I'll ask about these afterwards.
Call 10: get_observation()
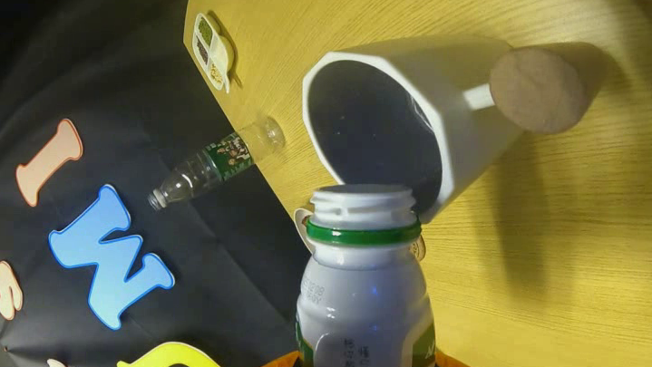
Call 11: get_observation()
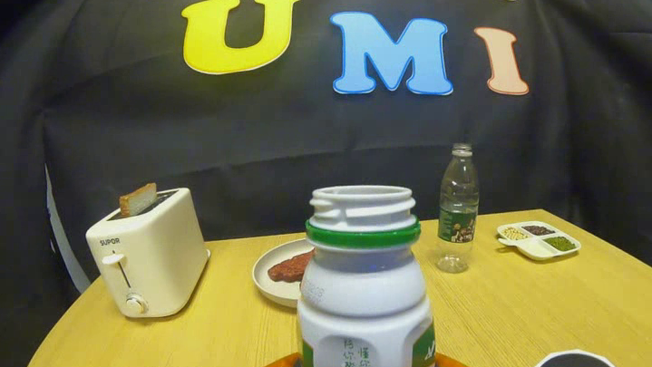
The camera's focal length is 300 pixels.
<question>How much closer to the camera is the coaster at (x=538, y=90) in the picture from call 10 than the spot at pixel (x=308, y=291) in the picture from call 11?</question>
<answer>27 millimeters</answer>
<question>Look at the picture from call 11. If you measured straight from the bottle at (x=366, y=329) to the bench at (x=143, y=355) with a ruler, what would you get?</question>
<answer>approximately 384 millimeters</answer>
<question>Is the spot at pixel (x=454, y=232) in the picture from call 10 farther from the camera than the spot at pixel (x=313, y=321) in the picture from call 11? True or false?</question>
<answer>true</answer>
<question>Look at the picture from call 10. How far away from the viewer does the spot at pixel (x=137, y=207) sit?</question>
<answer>approximately 684 millimeters</answer>
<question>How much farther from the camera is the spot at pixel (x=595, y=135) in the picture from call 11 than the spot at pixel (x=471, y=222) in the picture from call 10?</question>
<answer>441 millimeters</answer>
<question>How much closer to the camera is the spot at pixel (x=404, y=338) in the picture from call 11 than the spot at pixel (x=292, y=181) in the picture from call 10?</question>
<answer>463 millimeters</answer>
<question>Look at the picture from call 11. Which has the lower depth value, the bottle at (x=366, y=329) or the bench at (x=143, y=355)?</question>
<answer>the bottle</answer>
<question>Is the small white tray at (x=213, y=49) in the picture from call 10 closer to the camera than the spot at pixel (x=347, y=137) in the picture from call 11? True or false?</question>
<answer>true</answer>
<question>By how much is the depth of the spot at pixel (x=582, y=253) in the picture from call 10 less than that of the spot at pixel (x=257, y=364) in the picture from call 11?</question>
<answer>101 millimeters</answer>
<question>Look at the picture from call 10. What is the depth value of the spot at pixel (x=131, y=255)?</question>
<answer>approximately 653 millimeters</answer>
